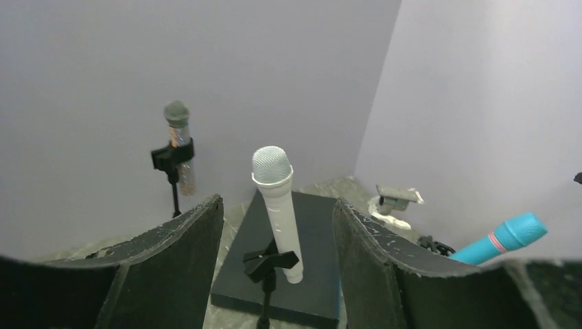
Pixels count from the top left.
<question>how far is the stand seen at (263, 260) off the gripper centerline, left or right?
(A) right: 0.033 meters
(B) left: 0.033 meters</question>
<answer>B</answer>
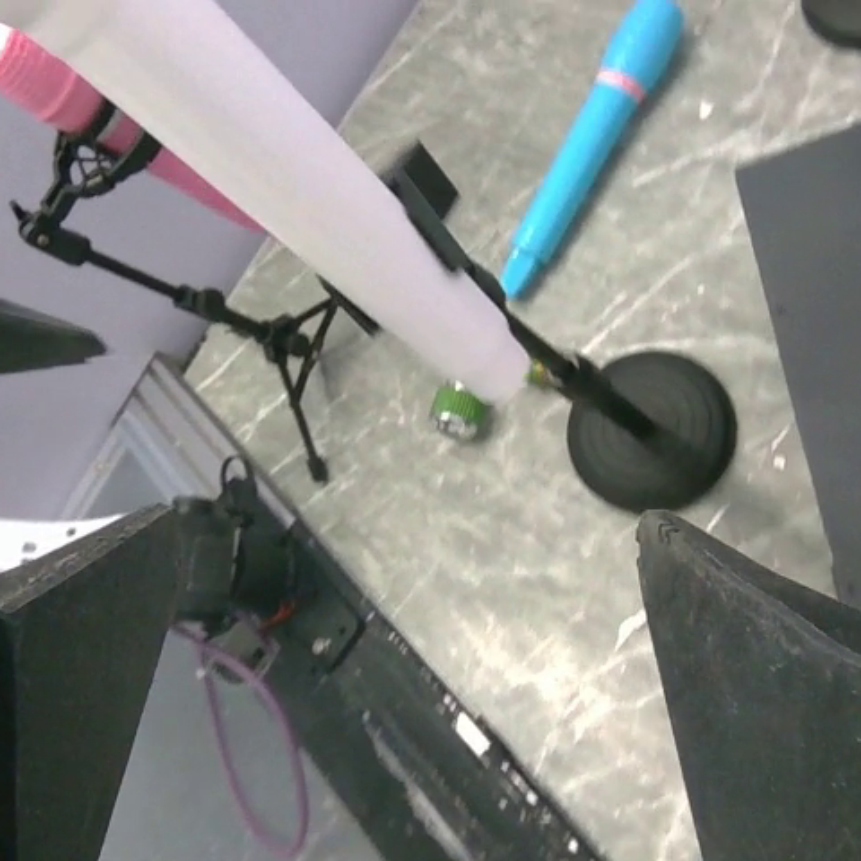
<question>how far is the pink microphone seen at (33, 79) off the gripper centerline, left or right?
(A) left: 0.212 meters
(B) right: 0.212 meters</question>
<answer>A</answer>
